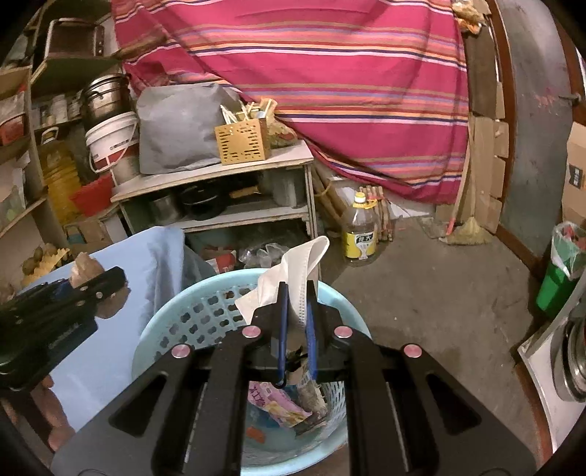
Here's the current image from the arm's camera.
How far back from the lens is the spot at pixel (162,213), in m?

0.829

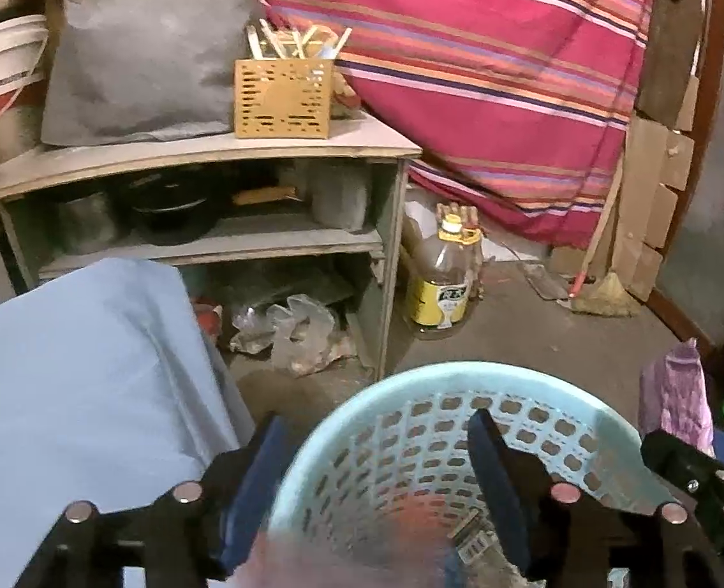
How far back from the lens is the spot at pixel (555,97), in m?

0.960

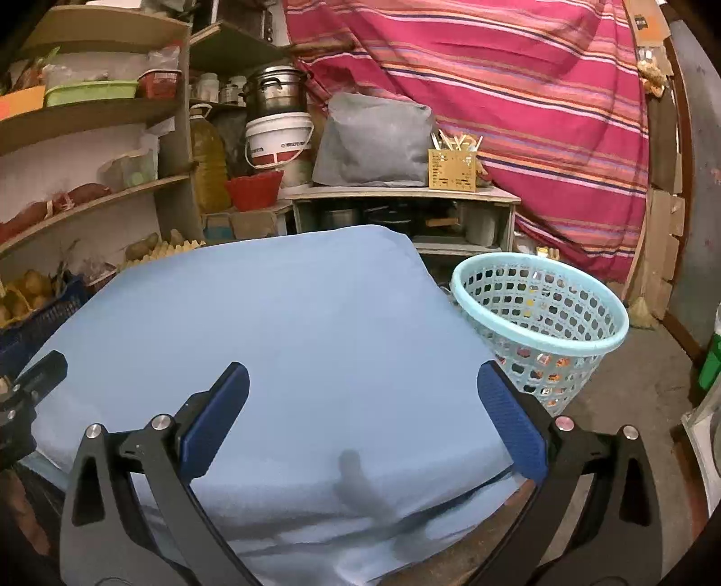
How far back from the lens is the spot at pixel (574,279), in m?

0.346

